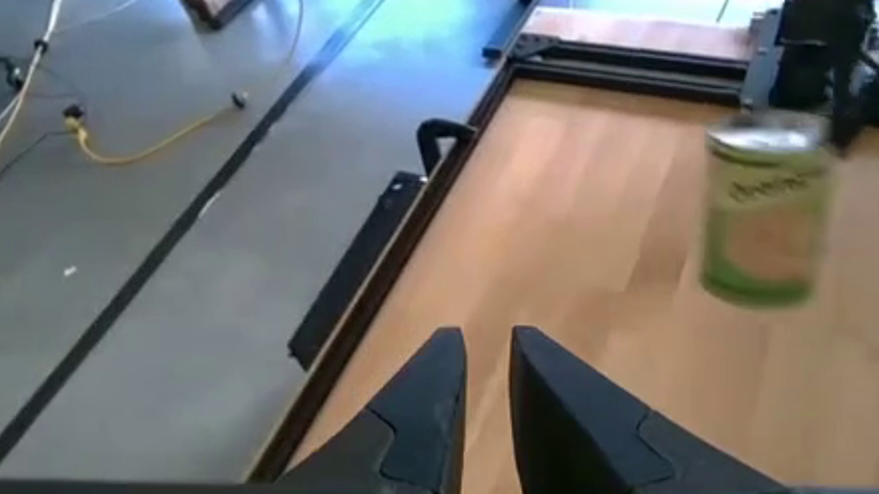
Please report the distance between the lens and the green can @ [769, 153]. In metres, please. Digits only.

0.347

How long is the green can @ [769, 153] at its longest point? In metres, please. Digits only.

0.110

